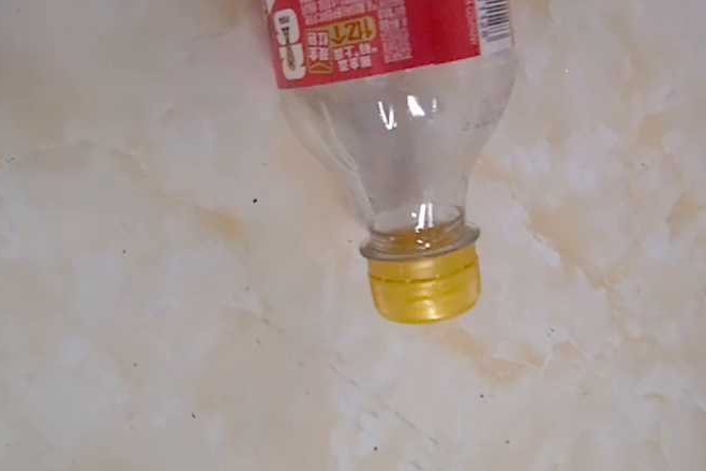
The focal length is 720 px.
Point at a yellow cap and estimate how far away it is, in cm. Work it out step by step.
Position in the image: (427, 288)
Endpoints: (372, 294), (480, 279)
Apparent span = √((480 − 372)² + (294 − 279)²) = 109 px
Actual span ≈ 2.8 cm
Distance from the camera = focal length × actual span / apparent span = 720 × 2.8 / 109 = 18.5 cm
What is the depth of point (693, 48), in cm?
28.8
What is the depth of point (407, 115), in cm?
16.7
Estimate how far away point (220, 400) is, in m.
0.205
